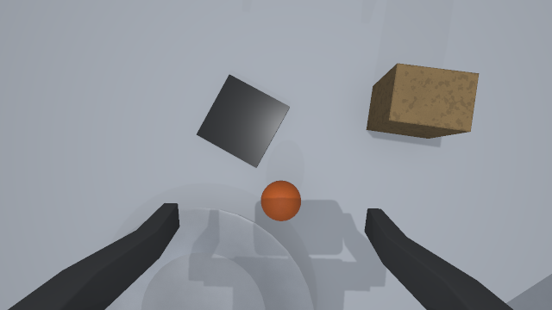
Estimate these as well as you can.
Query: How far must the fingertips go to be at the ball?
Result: approximately 3.7 in
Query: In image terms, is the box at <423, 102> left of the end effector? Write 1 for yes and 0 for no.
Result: 0
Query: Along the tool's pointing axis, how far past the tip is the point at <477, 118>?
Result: approximately 5.4 in
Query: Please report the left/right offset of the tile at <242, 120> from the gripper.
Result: 1.3 in to the left
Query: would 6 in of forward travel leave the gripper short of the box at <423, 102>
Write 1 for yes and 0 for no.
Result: 0
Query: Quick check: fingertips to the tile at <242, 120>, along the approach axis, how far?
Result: approximately 5.8 in
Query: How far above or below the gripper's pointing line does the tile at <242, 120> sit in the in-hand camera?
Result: 1.3 in up
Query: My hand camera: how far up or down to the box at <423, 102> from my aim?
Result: 2.3 in up
